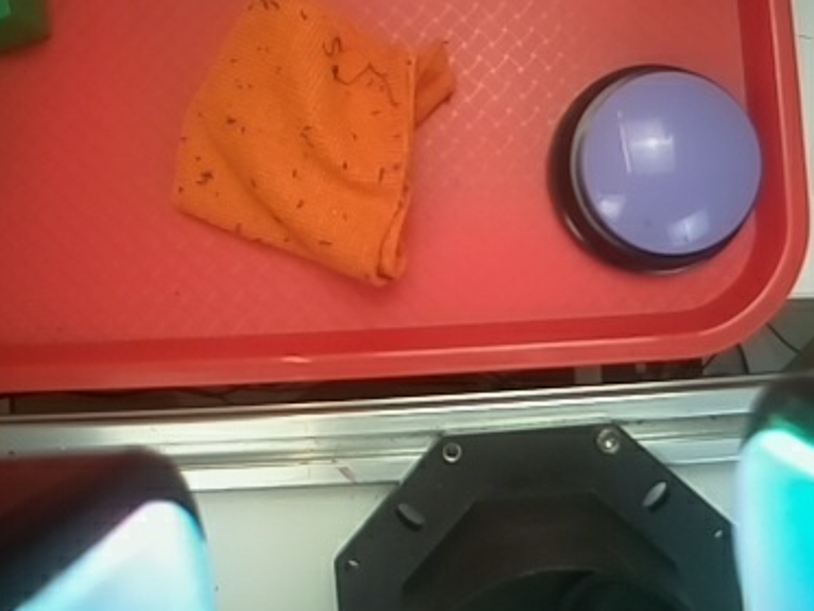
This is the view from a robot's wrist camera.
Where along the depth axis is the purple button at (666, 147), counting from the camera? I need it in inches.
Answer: About 11.0 in
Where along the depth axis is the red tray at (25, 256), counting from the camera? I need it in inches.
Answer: About 11.4 in
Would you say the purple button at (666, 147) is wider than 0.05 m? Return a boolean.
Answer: True
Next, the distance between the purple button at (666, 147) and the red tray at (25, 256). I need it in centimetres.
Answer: About 26.4 cm
